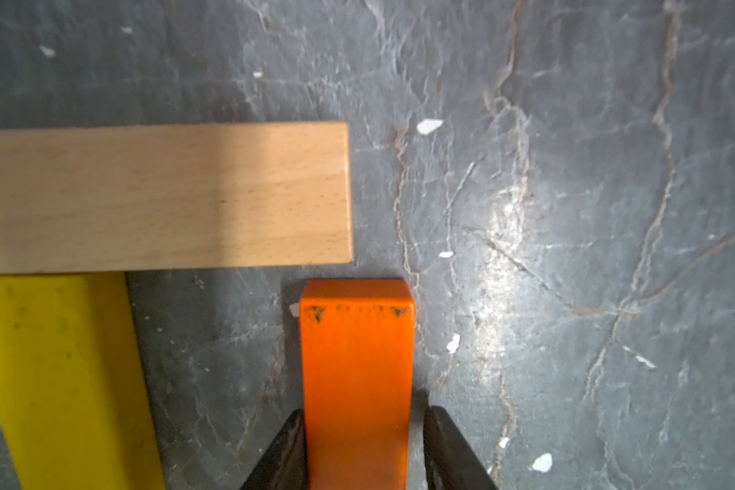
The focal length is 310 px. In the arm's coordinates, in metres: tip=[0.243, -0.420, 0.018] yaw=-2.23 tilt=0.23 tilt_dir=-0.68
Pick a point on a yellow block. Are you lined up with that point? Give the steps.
Yellow block: pixel (50, 326)
Spot straight below the gripper: (367, 430)
Gap right in the image ≈ -0.076 m
Gap up in the image ≈ 0.039 m
Image right, in the arm's axes = (cos(yaw), sin(yaw)) = (cos(-2.23), sin(-2.23)) = (-0.612, -0.790)
Image up, in the arm's axes = (-sin(yaw), cos(yaw)) = (0.790, -0.612)
Move = gap right × image right + gap up × image up = -0.076 × (-0.612, -0.790) + 0.039 × (0.790, -0.612) = (0.077, 0.036) m
Goal = tip + move = (0.243, -0.420) + (0.077, 0.036) = (0.320, -0.384) m
Length of the move = √(0.077² + 0.036²) = 0.085 m
Lined up (within 0.02 m)? 0.085 ≥ 0.02, so no
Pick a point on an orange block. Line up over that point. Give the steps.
Orange block: pixel (357, 315)
Spot straight below the gripper: (367, 430)
Gap right in the image ≈ -0.003 m
Gap up in the image ≈ 0.041 m
Image right, in the arm's axes = (cos(yaw), sin(yaw)) = (cos(-2.23), sin(-2.23)) = (-0.612, -0.790)
Image up, in the arm's axes = (-sin(yaw), cos(yaw)) = (0.790, -0.612)
Move = gap right × image right + gap up × image up = -0.003 × (-0.612, -0.790) + 0.041 × (0.790, -0.612) = (0.034, -0.023) m
Goal = tip + move = (0.243, -0.420) + (0.034, -0.023) = (0.277, -0.443) m
Length of the move = √(0.034² + (-0.023)²) = 0.041 m
Lined up already (within 0.02 m)? 0.041 ≥ 0.02, so no
